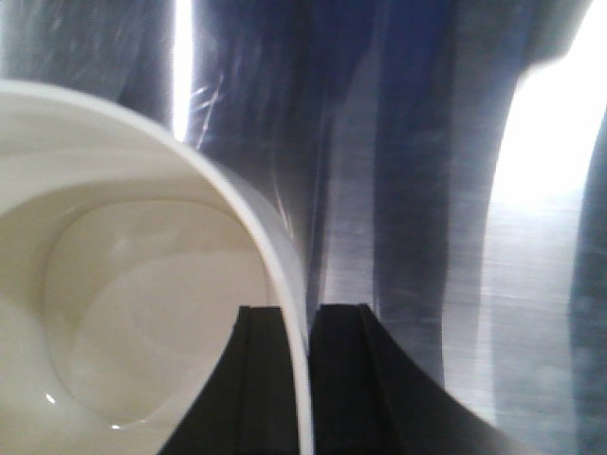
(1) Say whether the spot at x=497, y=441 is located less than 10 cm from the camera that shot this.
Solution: Yes
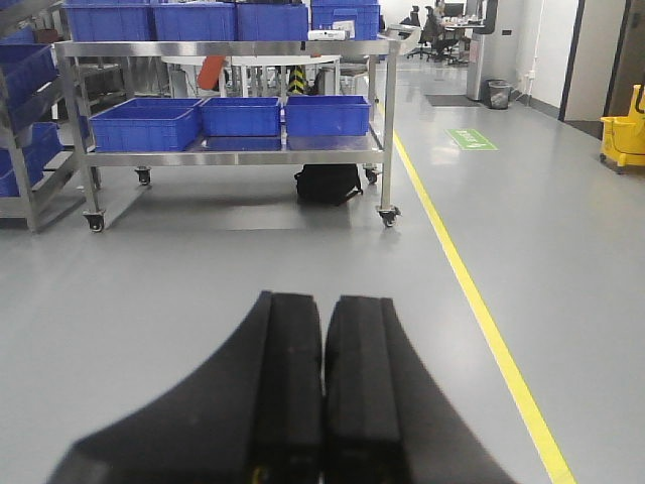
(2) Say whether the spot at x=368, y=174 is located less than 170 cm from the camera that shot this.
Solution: No
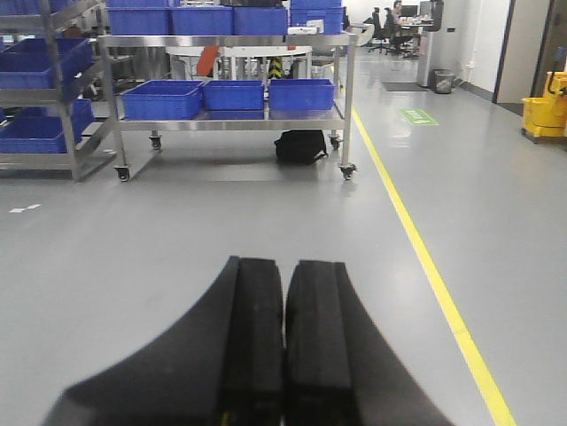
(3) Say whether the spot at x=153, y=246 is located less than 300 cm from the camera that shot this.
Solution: Yes
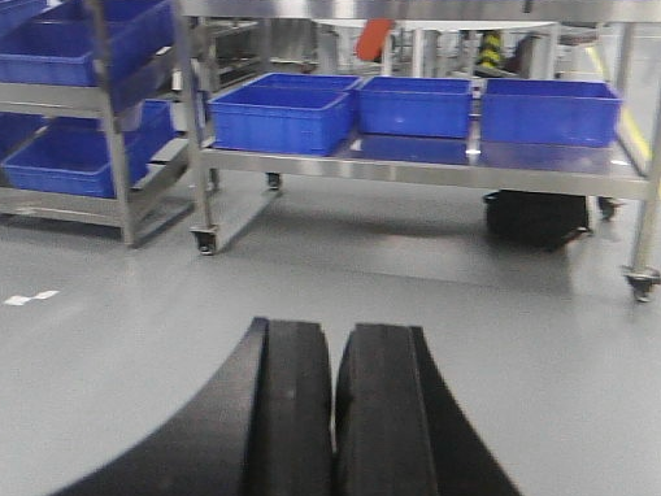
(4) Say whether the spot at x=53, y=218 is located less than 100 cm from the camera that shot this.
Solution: No
